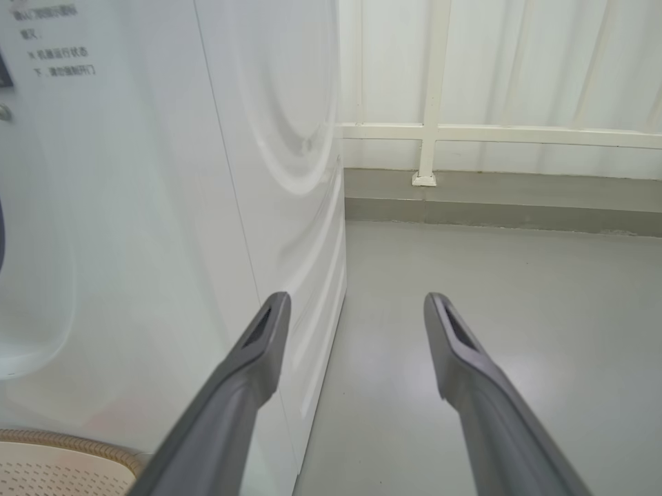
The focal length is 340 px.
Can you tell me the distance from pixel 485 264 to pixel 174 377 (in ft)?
2.359

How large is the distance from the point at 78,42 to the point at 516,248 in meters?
0.903

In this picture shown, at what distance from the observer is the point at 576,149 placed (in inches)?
38.42

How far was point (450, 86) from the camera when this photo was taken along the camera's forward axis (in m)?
0.930

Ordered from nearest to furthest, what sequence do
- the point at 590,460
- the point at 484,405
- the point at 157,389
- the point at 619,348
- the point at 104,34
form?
the point at 484,405
the point at 104,34
the point at 157,389
the point at 590,460
the point at 619,348

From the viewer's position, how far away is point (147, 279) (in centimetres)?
18.2

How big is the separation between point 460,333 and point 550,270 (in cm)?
80.6

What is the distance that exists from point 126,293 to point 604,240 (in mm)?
1038

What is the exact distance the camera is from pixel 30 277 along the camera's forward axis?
0.767 ft

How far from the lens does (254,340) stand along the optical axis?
8.6 centimetres

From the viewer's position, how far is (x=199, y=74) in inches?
6.18

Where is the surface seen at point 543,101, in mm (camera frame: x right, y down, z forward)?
(584, -405, 898)

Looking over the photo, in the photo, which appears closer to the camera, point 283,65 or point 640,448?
point 283,65

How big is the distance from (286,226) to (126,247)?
145 mm

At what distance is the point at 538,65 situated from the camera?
2.803ft

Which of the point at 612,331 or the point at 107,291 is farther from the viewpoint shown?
the point at 612,331

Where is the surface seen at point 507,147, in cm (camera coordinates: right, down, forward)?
(54.2, -31.2, 101.7)

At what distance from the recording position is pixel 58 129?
14.3 centimetres

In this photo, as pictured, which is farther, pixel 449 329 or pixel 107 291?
pixel 107 291

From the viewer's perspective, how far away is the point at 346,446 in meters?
0.448

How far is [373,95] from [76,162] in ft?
3.054

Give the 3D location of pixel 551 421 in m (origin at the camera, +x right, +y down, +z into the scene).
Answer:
(0.307, 0.244, 0.455)

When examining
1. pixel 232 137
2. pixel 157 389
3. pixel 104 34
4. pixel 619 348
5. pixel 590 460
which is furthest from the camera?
pixel 619 348
